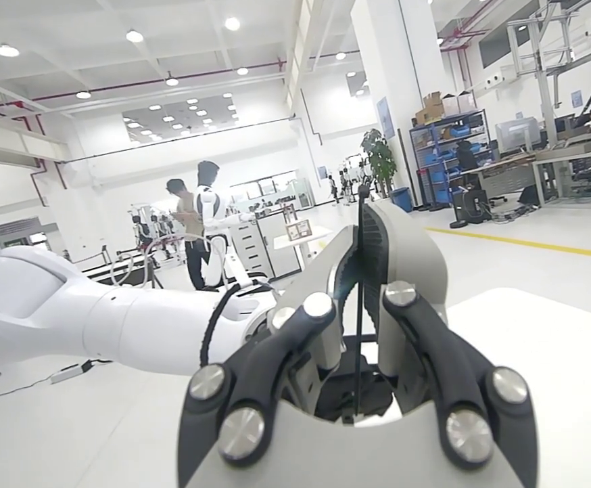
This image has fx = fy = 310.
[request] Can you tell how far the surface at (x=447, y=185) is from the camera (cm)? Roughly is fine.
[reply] 427 cm
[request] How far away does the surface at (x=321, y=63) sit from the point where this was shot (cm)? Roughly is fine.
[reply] 646 cm
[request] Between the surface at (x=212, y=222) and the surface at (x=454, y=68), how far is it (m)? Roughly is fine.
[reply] 6.33 m
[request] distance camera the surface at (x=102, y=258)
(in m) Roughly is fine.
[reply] 7.32 m
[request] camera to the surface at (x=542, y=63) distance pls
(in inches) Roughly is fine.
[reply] 118 in
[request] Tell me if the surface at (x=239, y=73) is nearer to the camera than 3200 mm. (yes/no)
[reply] no
